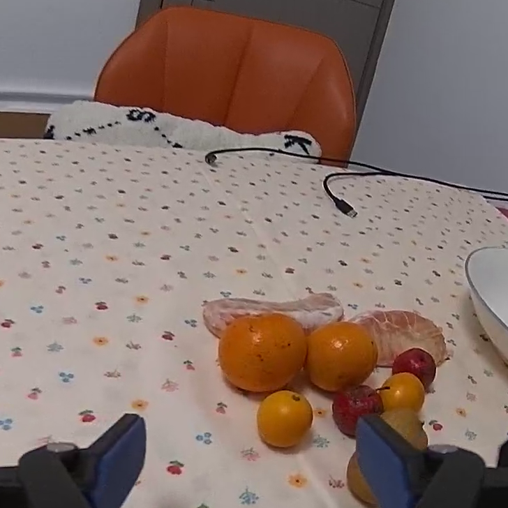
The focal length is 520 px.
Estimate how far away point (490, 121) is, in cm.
125.1
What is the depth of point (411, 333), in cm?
30.8
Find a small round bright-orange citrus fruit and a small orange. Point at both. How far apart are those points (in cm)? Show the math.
Small round bright-orange citrus fruit: pixel (285, 415), depth ≈ 22.3 cm
Small orange: pixel (342, 352), depth ≈ 25.4 cm
Difference across the image ≈ 3.9 cm
Depth difference = 25.4 − 22.3 = 3.1 cm
Total distance = √(difference across the image² + depth difference²) = √(3.9² + 3.1²) = 5.0 cm
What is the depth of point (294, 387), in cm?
26.7
